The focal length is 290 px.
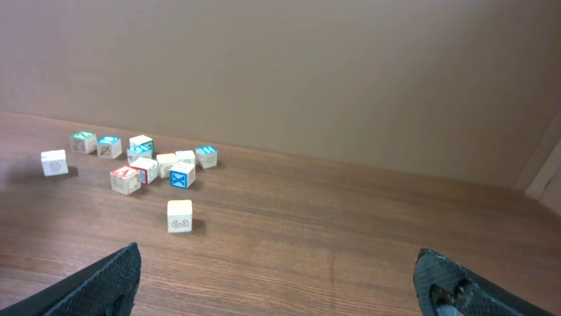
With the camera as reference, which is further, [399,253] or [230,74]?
[230,74]

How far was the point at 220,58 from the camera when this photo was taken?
56.8cm

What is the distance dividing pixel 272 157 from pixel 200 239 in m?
0.285

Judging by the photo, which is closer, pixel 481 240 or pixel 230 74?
pixel 481 240

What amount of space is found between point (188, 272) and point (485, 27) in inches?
24.96

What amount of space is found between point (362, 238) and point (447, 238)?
14.4cm

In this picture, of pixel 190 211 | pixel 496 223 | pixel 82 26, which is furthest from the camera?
pixel 82 26

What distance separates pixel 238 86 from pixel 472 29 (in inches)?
17.89

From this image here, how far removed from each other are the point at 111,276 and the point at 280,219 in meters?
0.354

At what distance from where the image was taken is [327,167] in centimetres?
61.2

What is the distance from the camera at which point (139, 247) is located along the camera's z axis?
337mm

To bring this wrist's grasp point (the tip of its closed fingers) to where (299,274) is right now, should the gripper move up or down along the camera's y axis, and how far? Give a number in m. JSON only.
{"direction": "down", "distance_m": 0.103}

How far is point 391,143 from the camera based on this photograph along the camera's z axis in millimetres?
620

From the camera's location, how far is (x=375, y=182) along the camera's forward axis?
1.903ft

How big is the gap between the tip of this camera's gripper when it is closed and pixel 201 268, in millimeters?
260

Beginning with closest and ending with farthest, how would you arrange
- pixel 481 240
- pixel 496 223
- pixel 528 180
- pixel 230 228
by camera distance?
pixel 230 228, pixel 481 240, pixel 496 223, pixel 528 180

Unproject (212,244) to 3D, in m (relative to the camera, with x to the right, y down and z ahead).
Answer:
(-0.082, 0.110, 0.358)

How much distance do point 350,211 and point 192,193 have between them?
0.259 m

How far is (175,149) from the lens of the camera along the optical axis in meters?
0.585

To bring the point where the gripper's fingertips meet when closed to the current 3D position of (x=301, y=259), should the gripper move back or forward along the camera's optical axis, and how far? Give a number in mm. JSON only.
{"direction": "forward", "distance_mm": 261}

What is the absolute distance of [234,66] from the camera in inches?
22.57

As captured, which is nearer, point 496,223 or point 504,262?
point 504,262

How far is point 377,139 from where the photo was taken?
61.9 cm

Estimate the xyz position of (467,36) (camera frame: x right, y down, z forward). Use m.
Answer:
(0.353, -0.224, 0.523)

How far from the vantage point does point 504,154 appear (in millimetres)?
611

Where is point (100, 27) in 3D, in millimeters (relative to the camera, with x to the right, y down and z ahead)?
(-352, -257, 558)

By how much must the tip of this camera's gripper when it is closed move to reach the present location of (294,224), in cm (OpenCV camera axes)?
(2.5, 6.4, 32.4)
